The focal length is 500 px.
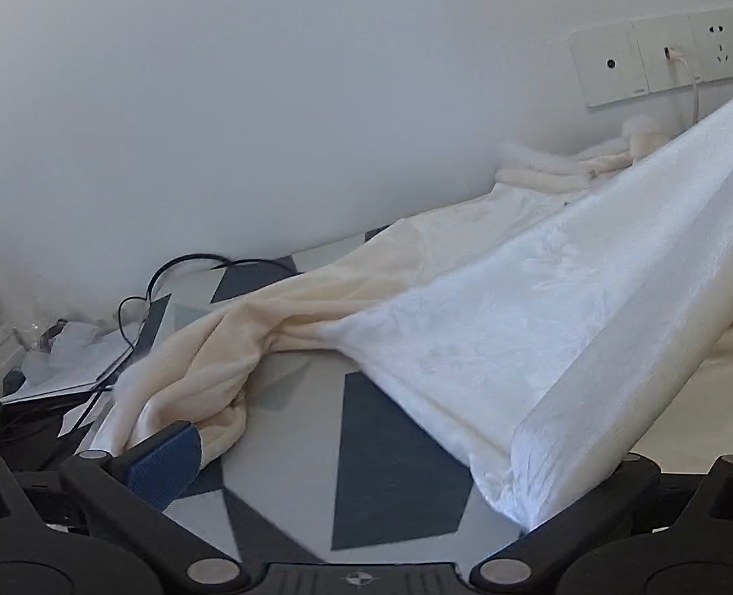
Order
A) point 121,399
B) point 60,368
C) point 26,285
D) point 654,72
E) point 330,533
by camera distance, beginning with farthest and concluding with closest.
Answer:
1. point 26,285
2. point 60,368
3. point 654,72
4. point 121,399
5. point 330,533

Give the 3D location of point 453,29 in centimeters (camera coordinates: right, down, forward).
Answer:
(9.4, -28.7, 47.5)

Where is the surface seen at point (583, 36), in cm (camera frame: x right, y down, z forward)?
(24.1, -29.0, 46.1)

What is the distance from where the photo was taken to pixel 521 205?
42.8cm

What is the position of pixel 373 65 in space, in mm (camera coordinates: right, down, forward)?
(9, -252, 500)

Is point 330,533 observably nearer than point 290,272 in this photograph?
Yes

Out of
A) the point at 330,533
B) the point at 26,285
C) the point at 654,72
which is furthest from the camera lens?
the point at 26,285

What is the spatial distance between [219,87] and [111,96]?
0.145m

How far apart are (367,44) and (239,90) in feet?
0.502

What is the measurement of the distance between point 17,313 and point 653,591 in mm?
876

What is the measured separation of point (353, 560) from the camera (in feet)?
0.661

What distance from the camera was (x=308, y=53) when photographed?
0.496 m

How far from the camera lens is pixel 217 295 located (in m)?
0.537

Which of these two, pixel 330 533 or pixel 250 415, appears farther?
pixel 250 415

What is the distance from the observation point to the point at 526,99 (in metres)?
0.504

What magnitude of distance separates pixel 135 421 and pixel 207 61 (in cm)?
40.9

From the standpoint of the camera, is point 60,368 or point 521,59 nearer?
point 521,59

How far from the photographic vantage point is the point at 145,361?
1.094ft

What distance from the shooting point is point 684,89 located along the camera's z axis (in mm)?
472

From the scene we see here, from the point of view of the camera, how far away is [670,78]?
469 mm

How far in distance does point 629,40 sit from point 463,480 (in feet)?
1.683

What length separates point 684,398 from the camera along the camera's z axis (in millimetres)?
195

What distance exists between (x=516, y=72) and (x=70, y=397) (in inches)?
24.18
